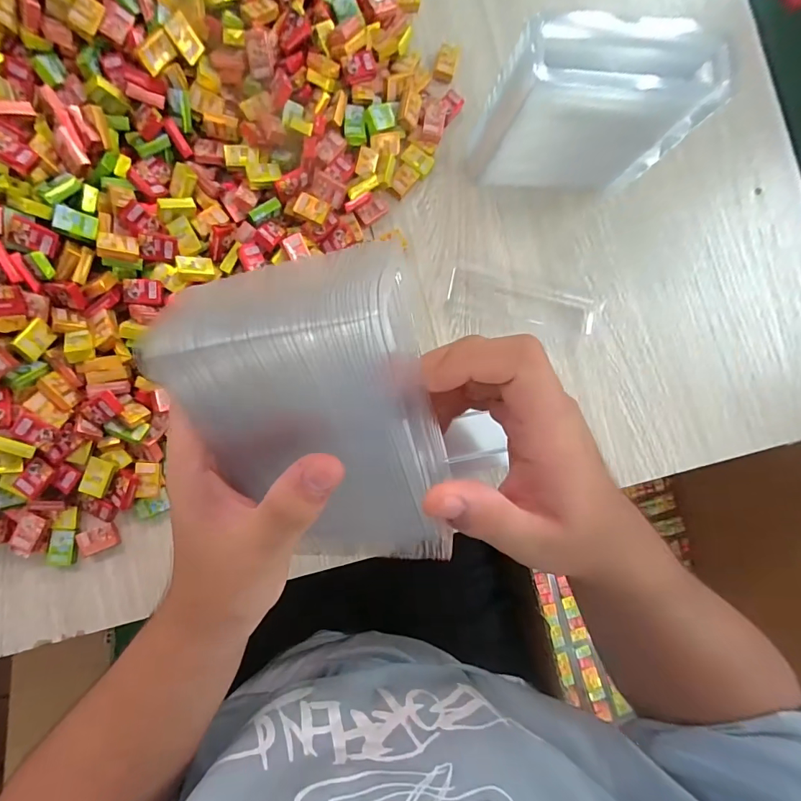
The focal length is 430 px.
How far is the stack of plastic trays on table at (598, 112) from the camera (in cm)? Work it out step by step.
Edge pixels: (487, 97), (727, 97)
Real span ~ 18.5 cm
Span in the image = 727 - 487 = 240 px
Distance from the camera = focal length * real span / span in the image = 430 * 18.5 / 240 = 33.1 cm
